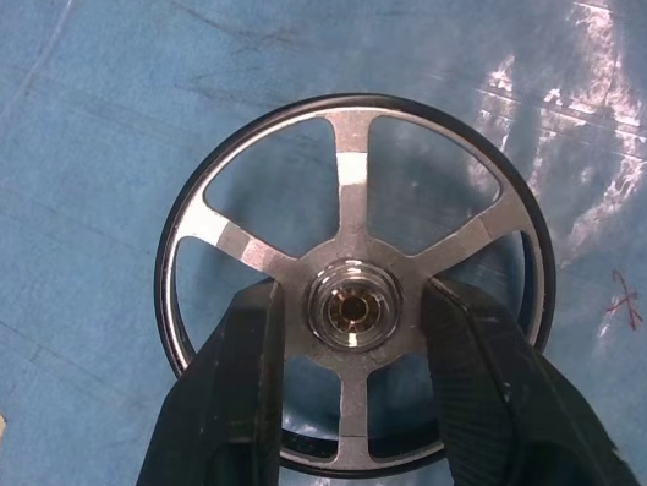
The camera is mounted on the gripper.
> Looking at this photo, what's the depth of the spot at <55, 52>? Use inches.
Approximately 5.9 in
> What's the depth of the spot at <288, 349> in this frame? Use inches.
Approximately 4.1 in
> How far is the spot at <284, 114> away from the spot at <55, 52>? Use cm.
Approximately 9.8 cm
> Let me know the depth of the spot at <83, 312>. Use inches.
Approximately 5.6 in
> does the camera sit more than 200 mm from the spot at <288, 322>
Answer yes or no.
No
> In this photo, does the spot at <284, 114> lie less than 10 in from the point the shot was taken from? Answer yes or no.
Yes
